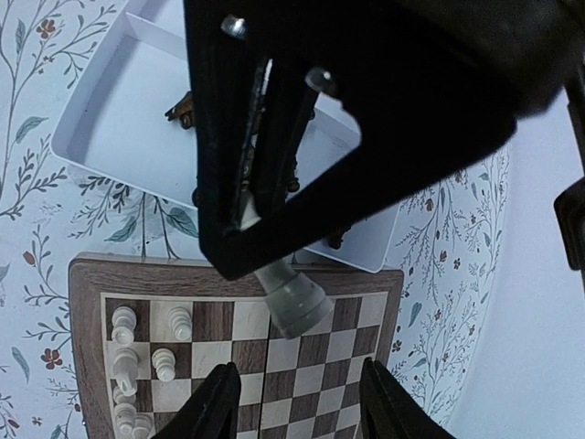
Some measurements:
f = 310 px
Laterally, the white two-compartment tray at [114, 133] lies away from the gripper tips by 12.3 centimetres left.
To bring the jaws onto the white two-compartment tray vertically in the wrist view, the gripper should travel 6.1 centimetres up.
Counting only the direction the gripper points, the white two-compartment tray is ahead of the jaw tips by 13.0 centimetres.
